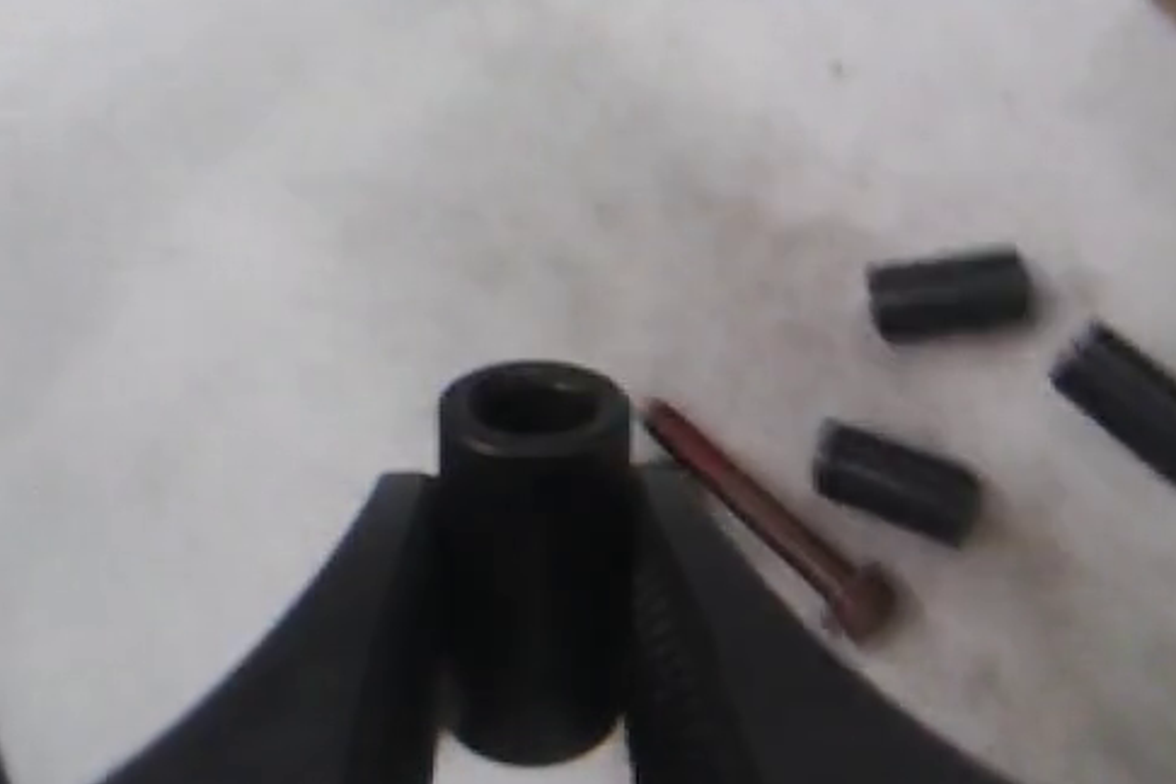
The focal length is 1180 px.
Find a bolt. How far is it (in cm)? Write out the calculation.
Position in the image: (857, 594)
Endpoints: (659, 400), (885, 626)
Size in pixels = √((885 − 659)² + (626 − 400)²) = 320 px
True size ≈ 7.9 cm
Depth = focal length × true size ÷ size in pixels = 1180 × 7.9 ÷ 320 = 29.1 cm
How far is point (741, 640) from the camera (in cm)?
8.4
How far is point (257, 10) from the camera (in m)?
0.410
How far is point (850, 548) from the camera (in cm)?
29.4
